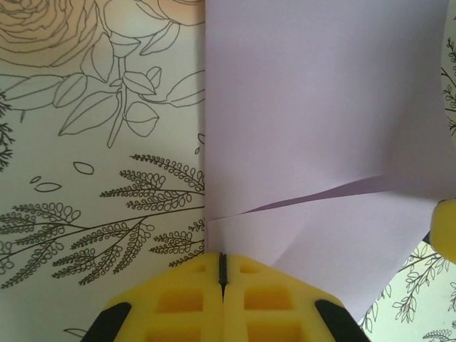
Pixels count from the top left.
Query: I need to know whether the paper located at (x=318, y=63) is less than 0.2 m from the hand's fingertips. Return a boolean.
Result: True
